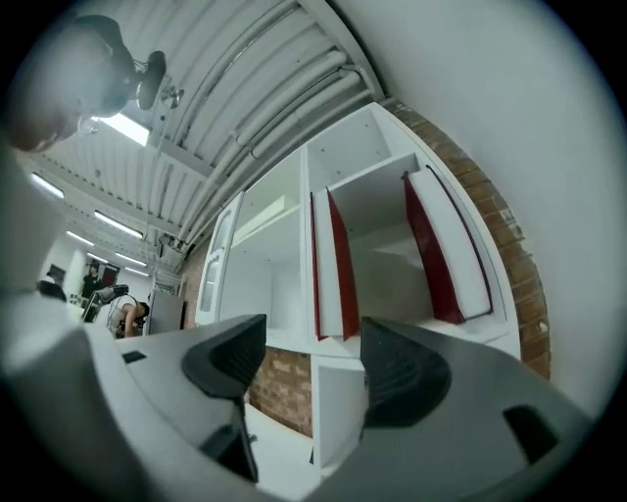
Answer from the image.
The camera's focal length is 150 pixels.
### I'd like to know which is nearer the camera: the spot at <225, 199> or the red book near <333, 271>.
red book near <333, 271>

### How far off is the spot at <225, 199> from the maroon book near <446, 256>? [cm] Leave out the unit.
198.7

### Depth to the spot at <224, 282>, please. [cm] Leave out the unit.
52.0

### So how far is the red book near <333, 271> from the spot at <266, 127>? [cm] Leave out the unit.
130.1

